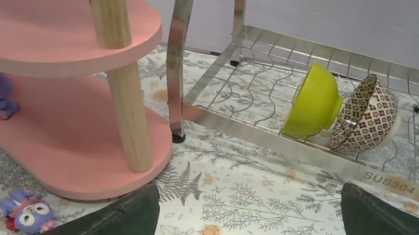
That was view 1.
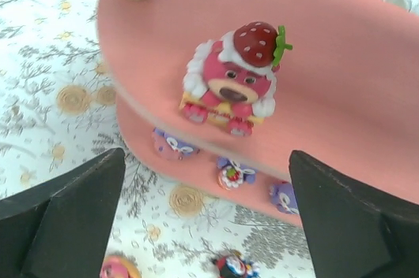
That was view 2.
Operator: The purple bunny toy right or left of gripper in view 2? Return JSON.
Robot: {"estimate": "right"}
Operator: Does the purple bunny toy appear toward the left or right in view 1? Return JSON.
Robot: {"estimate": "left"}
